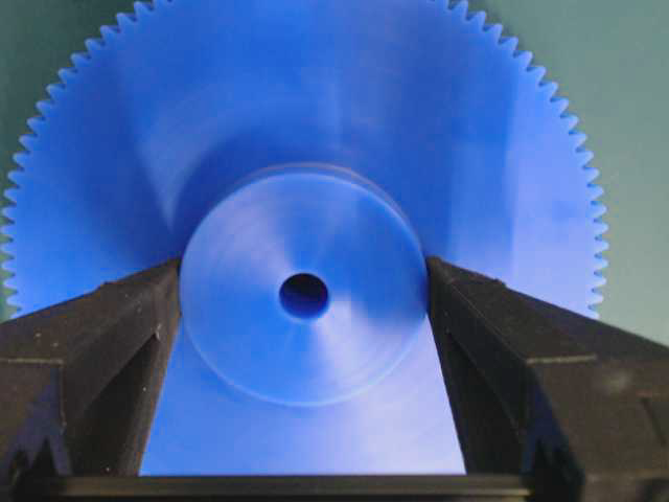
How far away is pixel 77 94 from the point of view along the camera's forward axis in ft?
0.515

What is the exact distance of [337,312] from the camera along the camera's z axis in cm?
16.0

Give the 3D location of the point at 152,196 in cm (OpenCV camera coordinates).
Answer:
(-4.3, -1.3, 16.6)

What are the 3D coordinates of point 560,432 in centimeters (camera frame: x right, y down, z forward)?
(3.2, 2.5, 8.8)

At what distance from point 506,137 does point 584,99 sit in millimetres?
26

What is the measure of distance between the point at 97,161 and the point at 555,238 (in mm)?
118

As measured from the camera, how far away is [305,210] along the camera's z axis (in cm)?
15.3

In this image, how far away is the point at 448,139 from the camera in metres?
0.164

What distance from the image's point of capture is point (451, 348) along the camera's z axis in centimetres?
14.1

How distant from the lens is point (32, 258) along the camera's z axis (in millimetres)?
170

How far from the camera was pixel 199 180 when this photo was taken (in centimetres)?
16.5

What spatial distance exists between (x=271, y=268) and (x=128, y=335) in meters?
0.041

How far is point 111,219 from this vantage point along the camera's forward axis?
0.168 m

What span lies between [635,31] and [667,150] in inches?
1.28

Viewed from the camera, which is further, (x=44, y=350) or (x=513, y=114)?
(x=513, y=114)

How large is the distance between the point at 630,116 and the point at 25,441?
0.519 feet

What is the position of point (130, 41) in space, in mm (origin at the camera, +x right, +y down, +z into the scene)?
(-44, -47, 153)

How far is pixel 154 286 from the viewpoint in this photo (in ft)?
0.459

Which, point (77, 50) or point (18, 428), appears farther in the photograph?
point (77, 50)

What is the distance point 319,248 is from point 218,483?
0.272ft

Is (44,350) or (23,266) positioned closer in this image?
(44,350)
